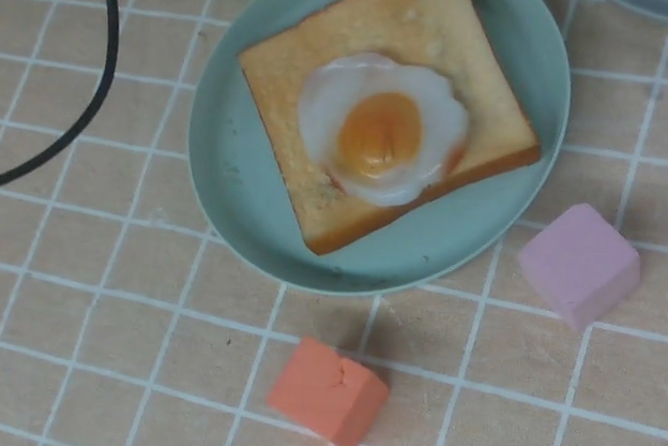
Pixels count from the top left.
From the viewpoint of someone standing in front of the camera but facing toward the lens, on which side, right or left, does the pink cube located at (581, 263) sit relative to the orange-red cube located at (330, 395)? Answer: Left.
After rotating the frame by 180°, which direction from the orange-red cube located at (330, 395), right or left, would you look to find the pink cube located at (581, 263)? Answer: Left.
